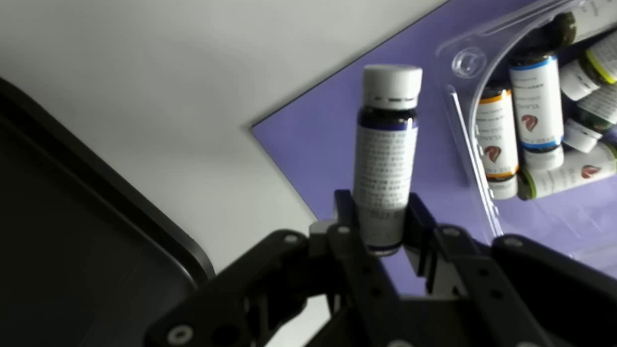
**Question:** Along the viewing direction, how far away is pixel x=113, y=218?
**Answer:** Estimated at 26.1 cm.

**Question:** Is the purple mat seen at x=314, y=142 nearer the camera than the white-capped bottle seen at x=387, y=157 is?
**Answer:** No

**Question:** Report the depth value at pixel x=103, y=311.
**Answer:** Looks like 22.4 cm.

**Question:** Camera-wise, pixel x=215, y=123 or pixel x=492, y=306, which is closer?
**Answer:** It's pixel x=492, y=306.

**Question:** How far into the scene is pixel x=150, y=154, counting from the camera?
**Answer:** Around 25.9 cm.

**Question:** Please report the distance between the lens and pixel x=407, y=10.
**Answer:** 21.3 cm or so.

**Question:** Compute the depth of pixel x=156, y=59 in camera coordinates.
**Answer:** About 22.8 cm.

